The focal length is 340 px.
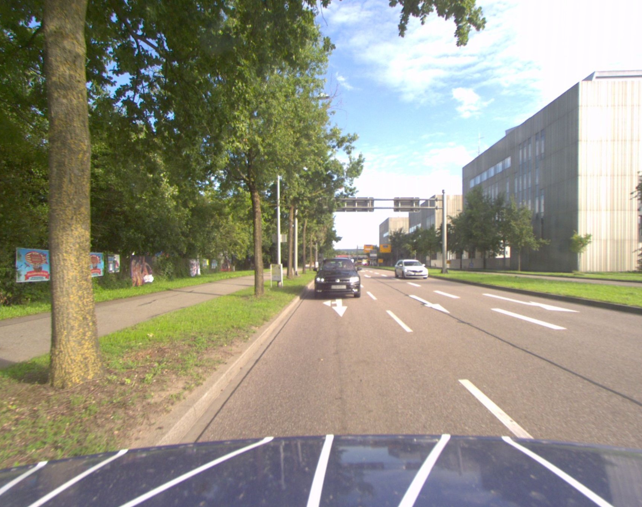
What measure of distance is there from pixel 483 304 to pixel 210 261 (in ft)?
111

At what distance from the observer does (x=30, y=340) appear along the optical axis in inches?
269

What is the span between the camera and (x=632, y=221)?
4088 cm

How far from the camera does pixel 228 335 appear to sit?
6857 millimetres

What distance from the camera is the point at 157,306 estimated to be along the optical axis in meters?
11.5

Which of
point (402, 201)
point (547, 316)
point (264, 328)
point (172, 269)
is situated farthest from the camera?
point (402, 201)

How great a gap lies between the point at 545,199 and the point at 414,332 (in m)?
51.2

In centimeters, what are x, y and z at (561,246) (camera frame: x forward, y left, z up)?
(4460, -3185, 91)

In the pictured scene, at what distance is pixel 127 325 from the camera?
329 inches

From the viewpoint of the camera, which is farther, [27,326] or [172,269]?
[172,269]

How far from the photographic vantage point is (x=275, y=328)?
8118 mm

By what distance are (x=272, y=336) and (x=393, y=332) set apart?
279 cm

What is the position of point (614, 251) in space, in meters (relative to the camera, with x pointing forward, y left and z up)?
(40.98, -35.92, 0.20)

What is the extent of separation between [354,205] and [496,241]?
27.9 meters

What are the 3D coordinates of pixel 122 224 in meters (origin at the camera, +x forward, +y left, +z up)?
(17.54, 9.92, 1.44)

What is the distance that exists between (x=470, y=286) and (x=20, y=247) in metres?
18.9

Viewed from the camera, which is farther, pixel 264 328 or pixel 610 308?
pixel 610 308

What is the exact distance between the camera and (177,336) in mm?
7075

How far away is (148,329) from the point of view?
7742mm

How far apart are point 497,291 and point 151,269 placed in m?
19.8

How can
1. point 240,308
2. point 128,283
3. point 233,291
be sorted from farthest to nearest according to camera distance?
1. point 128,283
2. point 233,291
3. point 240,308

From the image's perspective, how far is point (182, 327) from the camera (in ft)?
26.4

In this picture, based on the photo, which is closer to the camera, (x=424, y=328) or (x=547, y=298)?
(x=424, y=328)
